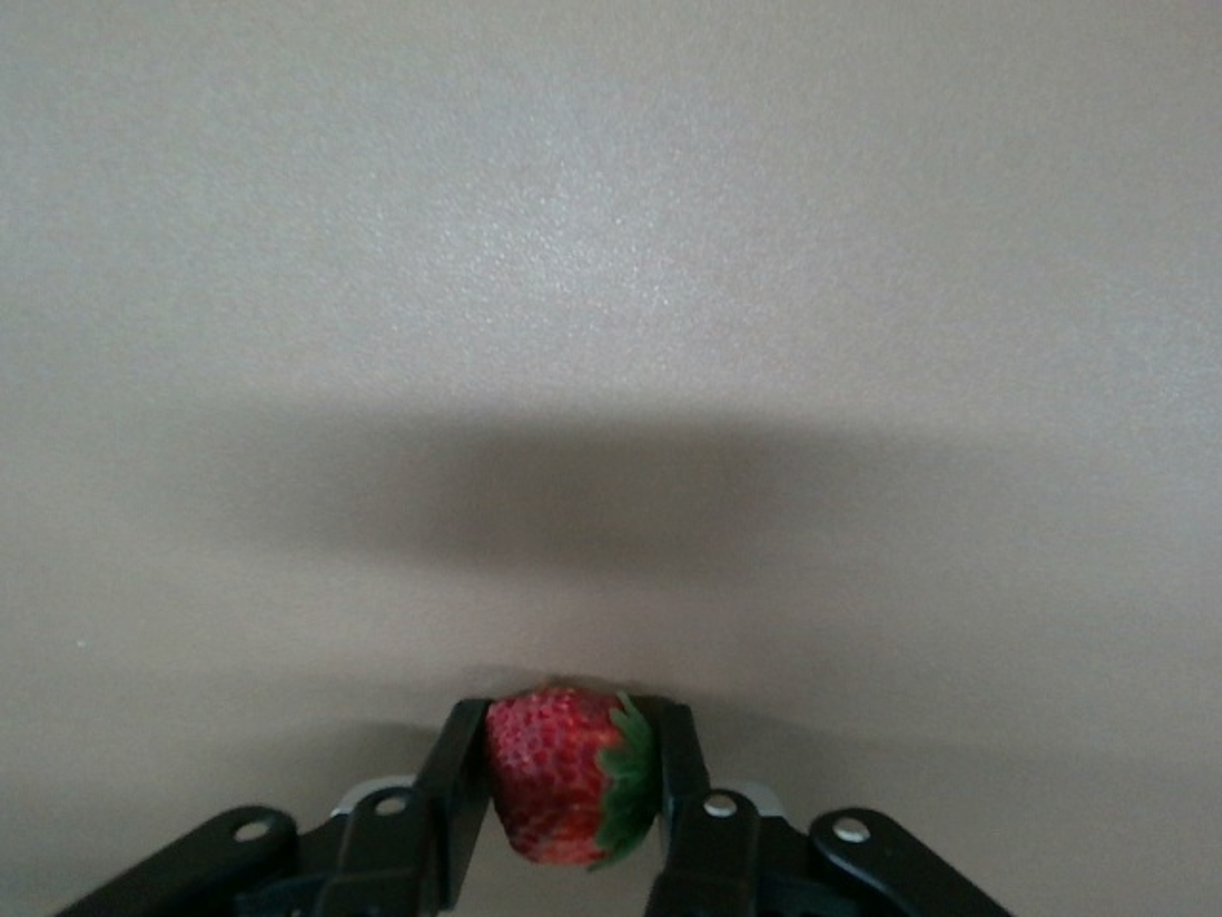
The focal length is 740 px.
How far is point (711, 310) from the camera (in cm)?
14.1
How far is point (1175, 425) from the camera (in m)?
0.14
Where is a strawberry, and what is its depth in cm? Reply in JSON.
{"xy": [564, 774], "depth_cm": 13.2}
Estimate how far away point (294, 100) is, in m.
0.13
